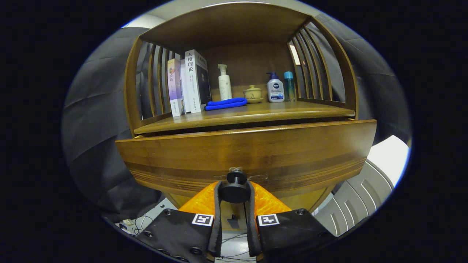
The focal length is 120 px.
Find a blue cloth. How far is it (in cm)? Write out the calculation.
Location: (238, 101)
Opposite edges: (205, 106), (246, 100)
Size in pixels = √((246 - 205)² + (106 - 100)²) = 41 px
True size ≈ 13.1 cm
Distance = focal length × true size / size in pixels = 120 × 13.1 / 41 = 38.3 cm
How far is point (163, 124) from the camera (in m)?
0.225
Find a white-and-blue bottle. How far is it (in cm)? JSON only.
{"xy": [275, 88], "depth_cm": 39.1}
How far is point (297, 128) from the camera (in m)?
0.133
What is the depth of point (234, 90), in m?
0.487
